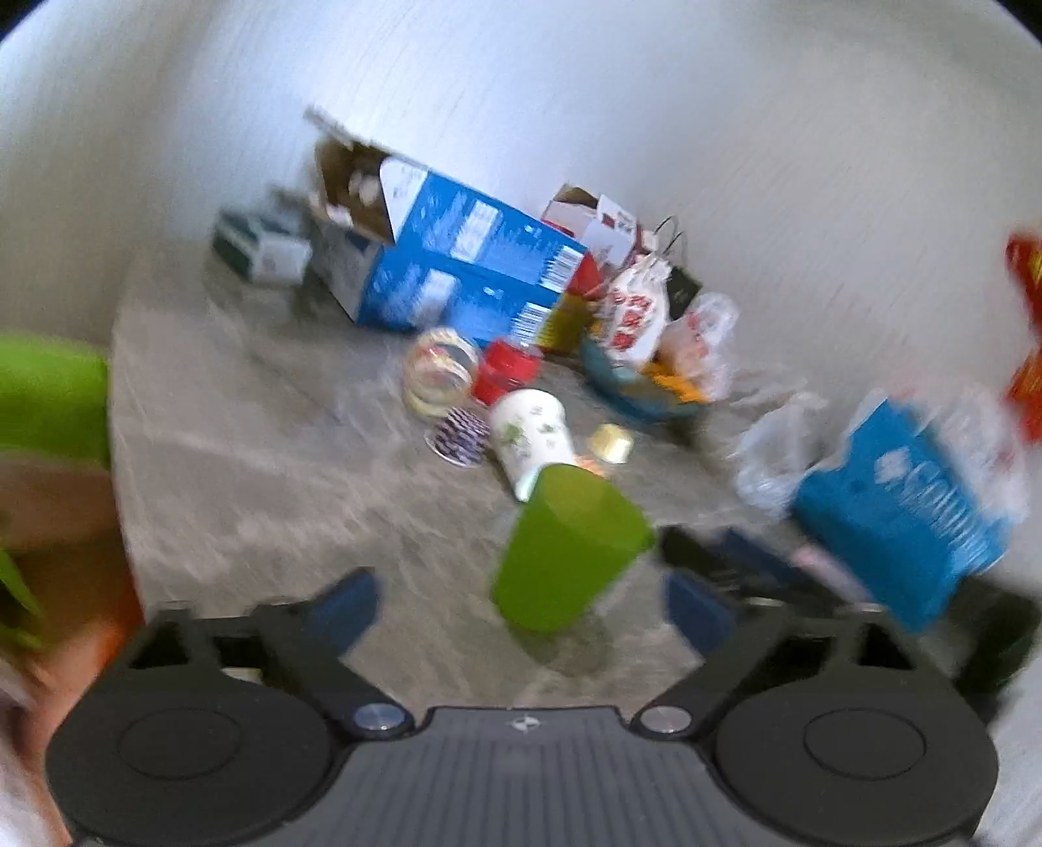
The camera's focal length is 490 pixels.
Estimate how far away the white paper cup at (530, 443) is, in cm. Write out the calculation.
True size ≈ 6.1 cm
Edge pixels: (496, 453), (569, 433)
Apparent size = sqrt((569 - 496)^2 + (453 - 433)^2) = 76 px
Depth = focal length * true size / apparent size = 490 * 6.1 / 76 = 39.3 cm
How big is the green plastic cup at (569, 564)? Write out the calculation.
True size ≈ 9.7 cm
Edge pixels: (538, 631), (608, 482)
Apparent size = sqrt((608 - 538)^2 + (631 - 482)^2) = 165 px
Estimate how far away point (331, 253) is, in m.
0.582
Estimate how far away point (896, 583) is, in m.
0.565
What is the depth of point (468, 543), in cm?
31.8
